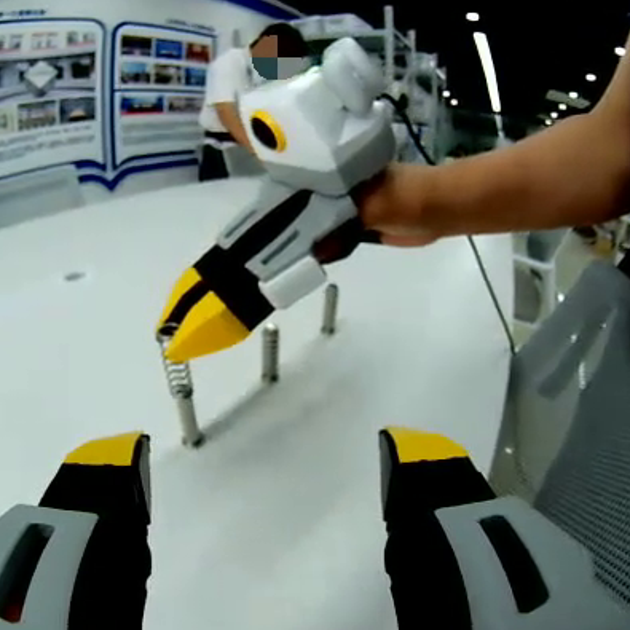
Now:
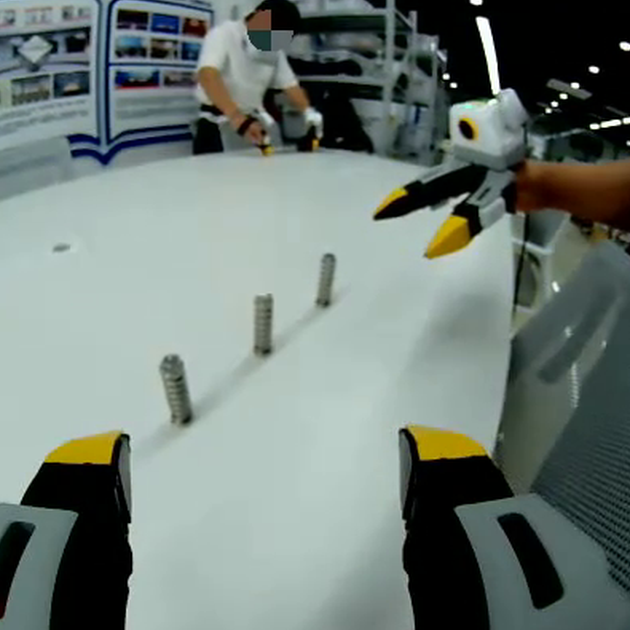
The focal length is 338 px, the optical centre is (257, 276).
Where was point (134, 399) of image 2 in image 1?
[148, 424]
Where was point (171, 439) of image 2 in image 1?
[183, 459]
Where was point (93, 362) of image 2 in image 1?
[107, 389]
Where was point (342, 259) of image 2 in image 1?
[344, 288]
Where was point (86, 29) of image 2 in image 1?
[91, 55]
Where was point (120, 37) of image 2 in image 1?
[124, 63]
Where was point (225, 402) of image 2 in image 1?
[235, 426]
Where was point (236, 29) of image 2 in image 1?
[242, 56]
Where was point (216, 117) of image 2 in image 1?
[220, 143]
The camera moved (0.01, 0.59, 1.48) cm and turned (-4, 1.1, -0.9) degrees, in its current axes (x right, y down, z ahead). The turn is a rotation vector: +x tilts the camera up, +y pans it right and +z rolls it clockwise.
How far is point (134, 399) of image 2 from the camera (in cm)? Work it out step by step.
In image 1: (148, 424)
Lens distortion: too large to triangulate
Depth by eye ~ 23.9 cm
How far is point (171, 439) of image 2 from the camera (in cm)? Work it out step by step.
In image 1: (183, 459)
Lens distortion: too large to triangulate
Depth by eye ~ 21.0 cm
